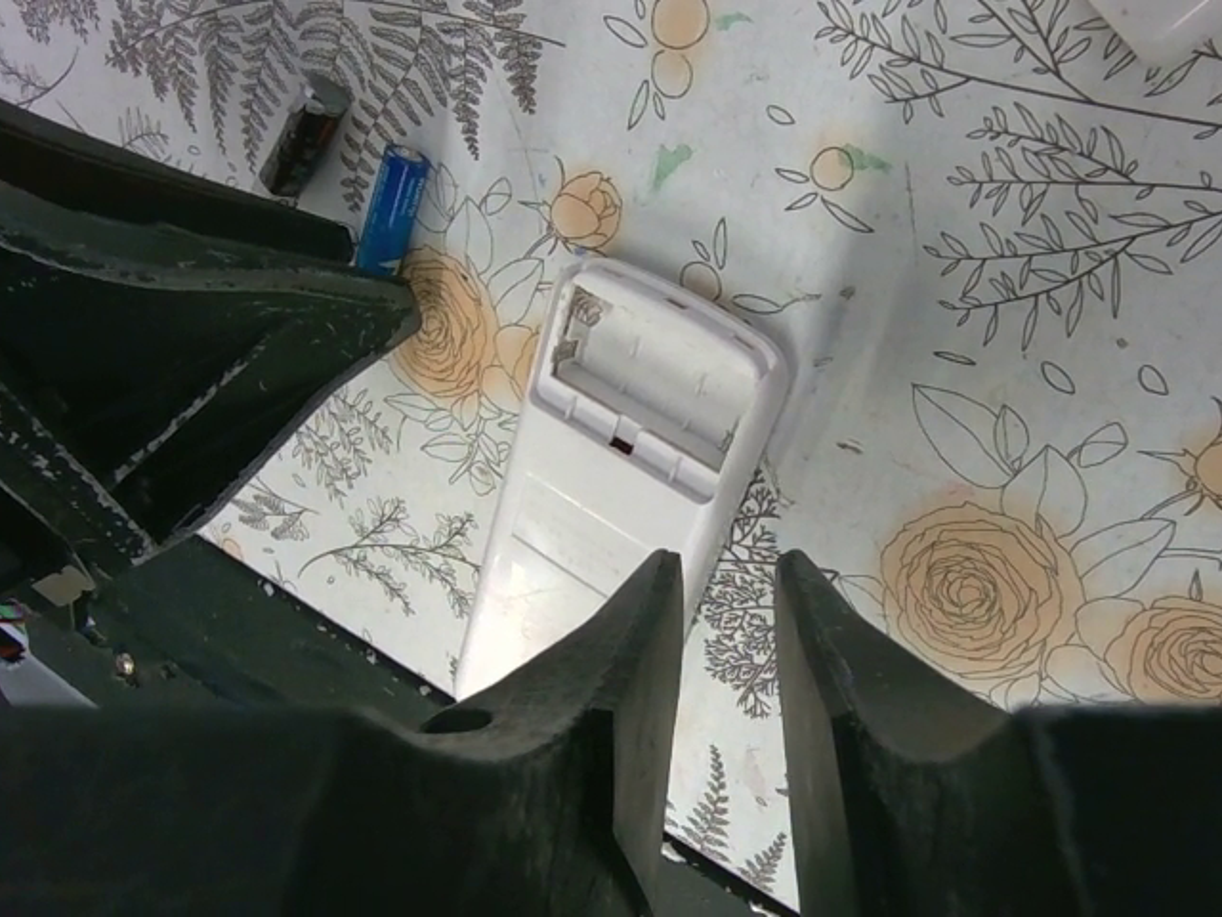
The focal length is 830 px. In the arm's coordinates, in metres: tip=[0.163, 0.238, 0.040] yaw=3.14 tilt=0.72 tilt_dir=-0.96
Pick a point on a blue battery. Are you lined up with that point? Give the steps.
Blue battery: pixel (405, 167)
Spot straight below the gripper: (804, 507)
Gap right in the picture ~ -0.097 m
Gap up in the picture ~ 0.072 m
Picture right, in the arm's axes = (cos(yaw), sin(yaw)) = (cos(3.14), sin(3.14)) = (-1.000, 0.002)
Picture up, in the arm's axes = (-sin(yaw), cos(yaw)) = (-0.002, -1.000)
Move = gap right * picture right + gap up * picture up = -0.097 * (-1.000, 0.002) + 0.072 * (-0.002, -1.000) = (0.097, -0.072) m
Goal = tip + move = (0.163, 0.238) + (0.097, -0.072) = (0.260, 0.166) m
Length of the move = sqrt(0.097**2 + (-0.072)**2) = 0.121 m
Lined up (within 0.02 m)? 0.121 >= 0.02, so no
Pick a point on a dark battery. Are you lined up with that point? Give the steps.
Dark battery: pixel (321, 104)
Spot straight below the gripper: (804, 507)
Gap right in the picture ~ -0.123 m
Gap up in the picture ~ 0.088 m
Picture right, in the arm's axes = (cos(yaw), sin(yaw)) = (cos(3.14), sin(3.14)) = (-1.000, 0.002)
Picture up, in the arm's axes = (-sin(yaw), cos(yaw)) = (-0.002, -1.000)
Move = gap right * picture right + gap up * picture up = -0.123 * (-1.000, 0.002) + 0.088 * (-0.002, -1.000) = (0.123, -0.088) m
Goal = tip + move = (0.163, 0.238) + (0.123, -0.088) = (0.286, 0.150) m
Length of the move = sqrt(0.123**2 + (-0.088)**2) = 0.151 m
Lined up (within 0.02 m)? 0.151 >= 0.02, so no
